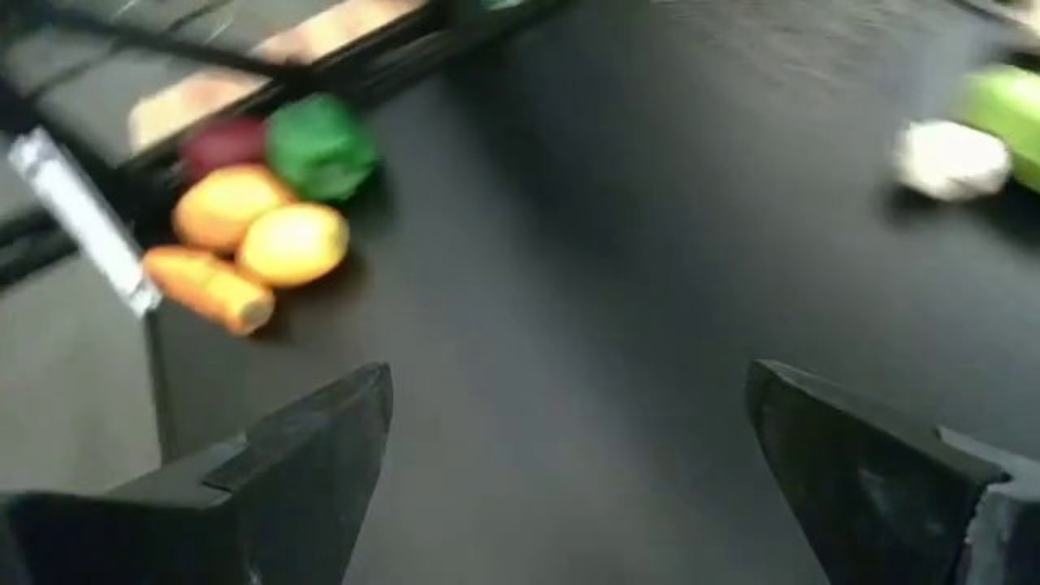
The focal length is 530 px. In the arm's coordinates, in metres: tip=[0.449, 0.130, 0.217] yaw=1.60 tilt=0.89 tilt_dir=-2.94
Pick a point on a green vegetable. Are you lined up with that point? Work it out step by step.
Green vegetable: pixel (322, 156)
Going straight down, the gripper lands at: (631, 515)
Offset right in the image ≈ -0.216 m
Offset up in the image ≈ 0.262 m
Image right, in the arm's axes = (cos(yaw), sin(yaw)) = (cos(1.60), sin(1.60)) = (-0.029, 1.000)
Image up, in the arm's axes = (-sin(yaw), cos(yaw)) = (-1.000, -0.029)
Move = offset right × image right + offset up × image up = -0.216 × (-0.029, 1.000) + 0.262 × (-1.000, -0.029) = (-0.256, -0.224) m
Goal = tip + move = (0.449, 0.130) + (-0.256, -0.224) = (0.193, -0.094) m
Length of the move = √((-0.256)² + (-0.224)²) = 0.340 m
Lined up (within 0.02 m)? 0.340 ≥ 0.02, so no
